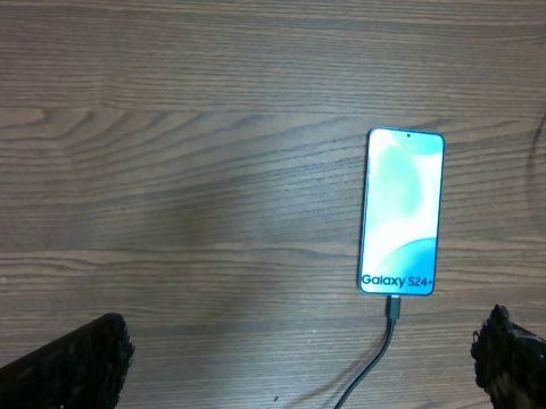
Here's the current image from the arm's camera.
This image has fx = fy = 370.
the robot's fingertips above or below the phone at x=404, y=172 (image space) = below
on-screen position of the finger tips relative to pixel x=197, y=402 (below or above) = above
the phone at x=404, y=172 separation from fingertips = 28cm
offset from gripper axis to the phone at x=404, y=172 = right: 9cm / down: 5cm
